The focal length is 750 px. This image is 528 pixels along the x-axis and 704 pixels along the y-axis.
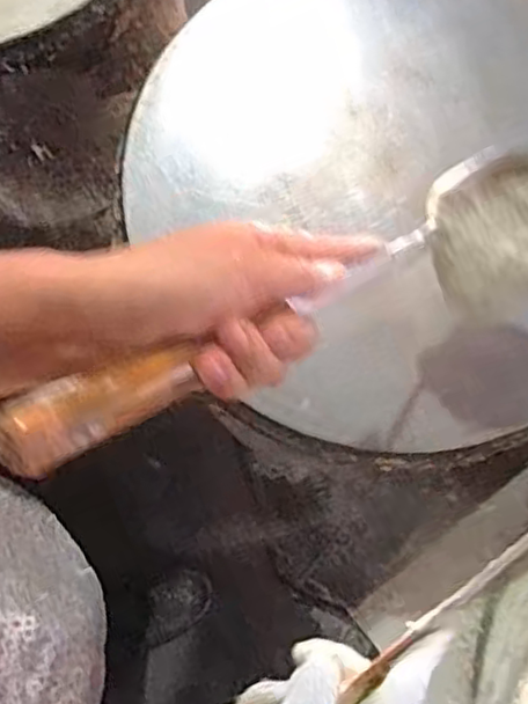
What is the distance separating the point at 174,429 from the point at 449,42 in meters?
0.891

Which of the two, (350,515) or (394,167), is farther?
(350,515)

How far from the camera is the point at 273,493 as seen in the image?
4.423ft

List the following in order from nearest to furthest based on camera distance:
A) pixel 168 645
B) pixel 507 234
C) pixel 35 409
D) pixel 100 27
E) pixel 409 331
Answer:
pixel 35 409, pixel 507 234, pixel 409 331, pixel 100 27, pixel 168 645

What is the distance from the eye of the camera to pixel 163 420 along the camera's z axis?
130.9 centimetres

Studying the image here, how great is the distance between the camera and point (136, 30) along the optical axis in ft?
2.168

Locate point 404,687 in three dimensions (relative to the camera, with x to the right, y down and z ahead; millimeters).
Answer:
(77, 183, 417)

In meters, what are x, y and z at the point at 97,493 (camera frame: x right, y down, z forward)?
(-0.292, 0.249, 1.323)

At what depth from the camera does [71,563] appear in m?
0.896

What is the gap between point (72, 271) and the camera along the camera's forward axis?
314 millimetres

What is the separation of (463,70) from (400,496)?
90.3 centimetres

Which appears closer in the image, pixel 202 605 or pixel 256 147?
pixel 256 147

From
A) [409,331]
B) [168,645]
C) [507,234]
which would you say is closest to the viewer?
[507,234]

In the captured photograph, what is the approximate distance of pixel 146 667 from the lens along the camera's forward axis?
1.328m

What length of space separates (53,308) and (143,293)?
1.47 inches

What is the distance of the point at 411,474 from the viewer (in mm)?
1330

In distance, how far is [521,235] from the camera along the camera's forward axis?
1.437ft

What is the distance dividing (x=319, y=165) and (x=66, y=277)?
0.908ft

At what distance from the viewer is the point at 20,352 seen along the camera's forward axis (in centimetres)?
31.6

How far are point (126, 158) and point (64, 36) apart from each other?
115mm

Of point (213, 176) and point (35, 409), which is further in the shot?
point (213, 176)

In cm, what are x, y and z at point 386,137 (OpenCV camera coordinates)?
(8.8, -15.6, 54.2)

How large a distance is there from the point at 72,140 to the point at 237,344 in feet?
1.578
